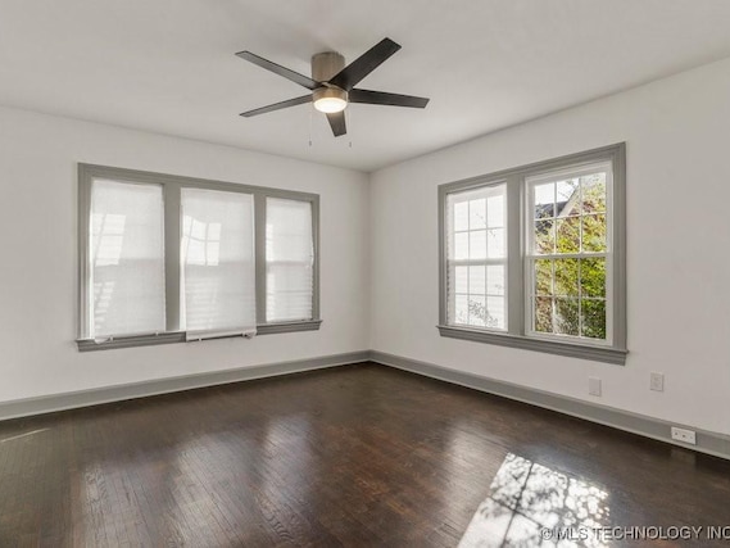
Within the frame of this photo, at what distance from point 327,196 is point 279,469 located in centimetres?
371

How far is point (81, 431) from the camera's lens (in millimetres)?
3304

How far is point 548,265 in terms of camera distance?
3.94 metres

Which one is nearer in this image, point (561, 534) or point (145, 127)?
point (561, 534)

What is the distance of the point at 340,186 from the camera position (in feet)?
18.8

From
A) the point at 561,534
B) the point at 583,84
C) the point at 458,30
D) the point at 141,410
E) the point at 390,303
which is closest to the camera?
the point at 561,534

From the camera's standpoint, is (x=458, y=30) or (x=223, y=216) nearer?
(x=458, y=30)

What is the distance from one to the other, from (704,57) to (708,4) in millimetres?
680

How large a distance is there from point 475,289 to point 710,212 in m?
2.18

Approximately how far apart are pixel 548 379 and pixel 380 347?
2.47 m

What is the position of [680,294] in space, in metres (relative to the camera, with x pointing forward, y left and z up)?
(3.01, -2.28, -0.15)

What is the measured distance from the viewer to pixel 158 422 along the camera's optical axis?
350 centimetres

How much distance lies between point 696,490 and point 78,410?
15.6 feet

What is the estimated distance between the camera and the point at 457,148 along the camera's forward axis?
472 centimetres

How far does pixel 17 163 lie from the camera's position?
363 cm

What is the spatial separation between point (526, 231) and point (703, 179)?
1.43 metres

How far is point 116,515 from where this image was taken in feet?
7.08

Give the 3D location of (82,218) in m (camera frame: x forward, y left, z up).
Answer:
(3.90, 2.66, 0.52)

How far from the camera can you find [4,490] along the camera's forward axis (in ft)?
7.87

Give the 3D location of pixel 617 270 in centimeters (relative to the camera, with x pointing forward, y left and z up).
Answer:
(335, -203, 3)

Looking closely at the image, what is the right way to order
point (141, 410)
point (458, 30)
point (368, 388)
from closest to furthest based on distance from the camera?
point (458, 30) < point (141, 410) < point (368, 388)

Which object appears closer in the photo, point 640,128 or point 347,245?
point 640,128

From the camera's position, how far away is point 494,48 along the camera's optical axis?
8.86ft
